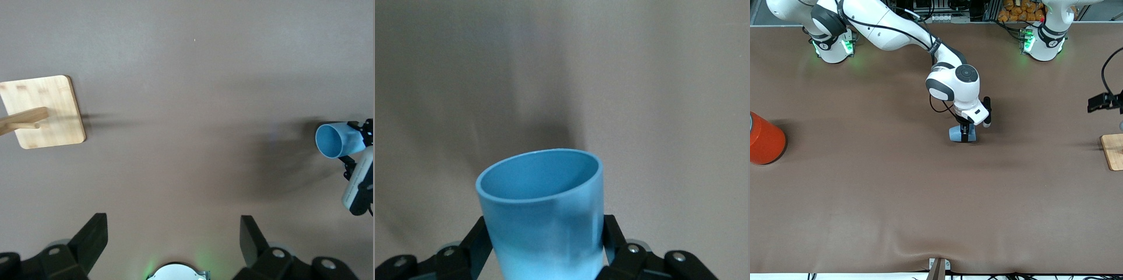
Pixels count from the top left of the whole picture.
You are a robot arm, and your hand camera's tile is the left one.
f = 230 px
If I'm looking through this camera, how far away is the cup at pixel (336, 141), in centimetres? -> 51.3
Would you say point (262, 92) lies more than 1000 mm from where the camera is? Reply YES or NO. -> NO
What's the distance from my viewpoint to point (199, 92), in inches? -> 20.5
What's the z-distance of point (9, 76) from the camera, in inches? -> 19.8
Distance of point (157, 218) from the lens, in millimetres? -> 631
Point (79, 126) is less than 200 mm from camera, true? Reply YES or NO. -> NO
